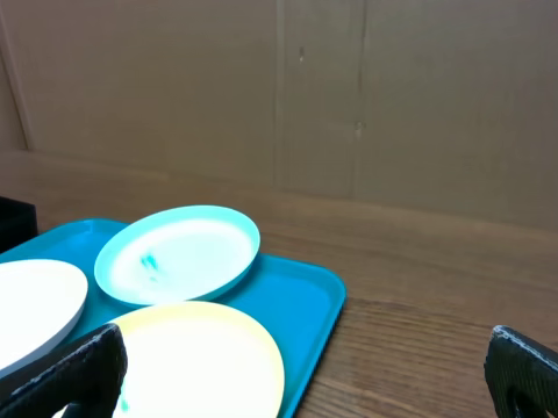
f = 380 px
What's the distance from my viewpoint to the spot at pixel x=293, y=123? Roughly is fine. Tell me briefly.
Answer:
Maybe 64 centimetres.
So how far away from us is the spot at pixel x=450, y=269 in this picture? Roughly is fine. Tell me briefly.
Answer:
It's roughly 44 centimetres from the lens.
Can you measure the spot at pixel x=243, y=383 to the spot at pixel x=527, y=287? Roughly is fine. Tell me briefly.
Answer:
Just about 33 centimetres.
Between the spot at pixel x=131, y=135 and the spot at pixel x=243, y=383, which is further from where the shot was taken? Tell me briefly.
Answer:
That's the spot at pixel x=131, y=135.
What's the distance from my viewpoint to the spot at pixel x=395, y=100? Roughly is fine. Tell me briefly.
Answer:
55 centimetres or so.
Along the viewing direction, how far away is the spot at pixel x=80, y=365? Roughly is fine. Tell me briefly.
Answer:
It's roughly 8 centimetres from the lens.
